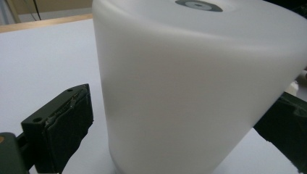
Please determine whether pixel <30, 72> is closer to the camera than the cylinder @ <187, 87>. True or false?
False.

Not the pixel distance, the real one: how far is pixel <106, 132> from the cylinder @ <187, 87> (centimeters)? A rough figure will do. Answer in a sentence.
Pixel <106, 132> and the cylinder @ <187, 87> are 12 centimeters apart.

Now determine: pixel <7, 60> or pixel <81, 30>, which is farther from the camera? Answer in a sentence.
For pixel <7, 60> versus pixel <81, 30>, the deeper object is pixel <81, 30>.

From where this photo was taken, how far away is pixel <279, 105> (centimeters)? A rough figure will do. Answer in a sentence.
The photo places pixel <279, 105> at a depth of 7 centimeters.

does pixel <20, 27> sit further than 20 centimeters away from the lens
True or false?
True.

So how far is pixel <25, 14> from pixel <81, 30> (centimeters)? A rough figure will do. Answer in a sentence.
The distance of pixel <25, 14> from pixel <81, 30> is about 134 centimeters.

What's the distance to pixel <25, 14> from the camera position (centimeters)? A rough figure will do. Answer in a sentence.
Pixel <25, 14> is at a depth of 123 centimeters.

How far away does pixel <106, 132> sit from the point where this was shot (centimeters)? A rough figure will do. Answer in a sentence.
The camera's distance to pixel <106, 132> comes out to 15 centimeters.

